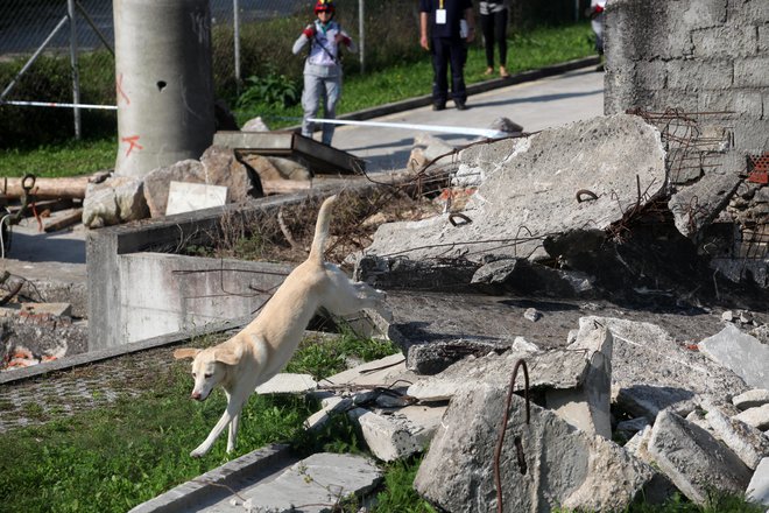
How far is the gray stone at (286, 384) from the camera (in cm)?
1002.1
